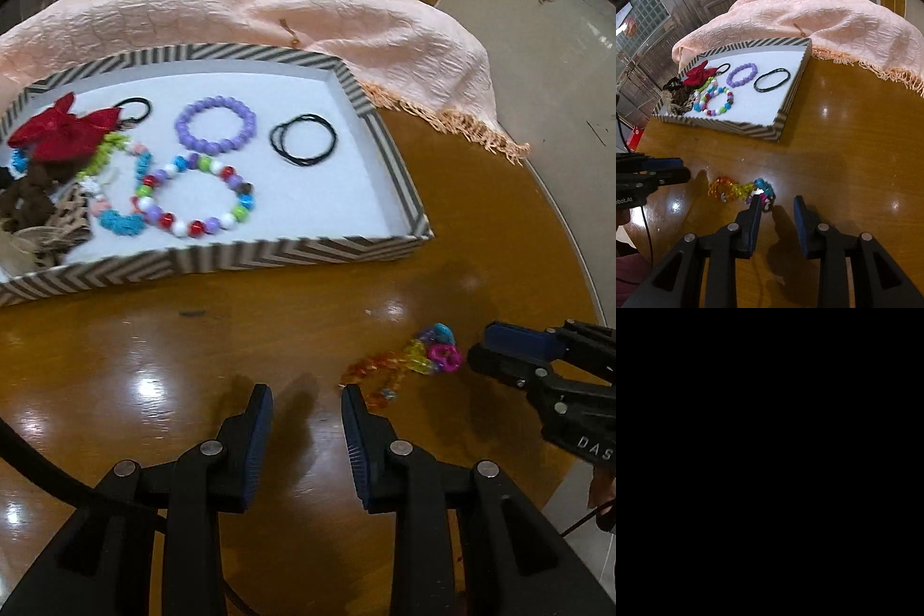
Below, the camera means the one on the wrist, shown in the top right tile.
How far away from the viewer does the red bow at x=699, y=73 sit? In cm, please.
Approximately 27.4 centimeters.

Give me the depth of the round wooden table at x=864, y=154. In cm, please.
Roughly 14.2 centimeters.

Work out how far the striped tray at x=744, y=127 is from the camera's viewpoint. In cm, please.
It's roughly 16.4 centimeters from the lens.

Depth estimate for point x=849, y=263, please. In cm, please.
Depth: 9.8 centimeters.

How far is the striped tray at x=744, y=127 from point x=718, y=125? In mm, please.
approx 44 millimeters

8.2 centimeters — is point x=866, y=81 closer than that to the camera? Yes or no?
No.

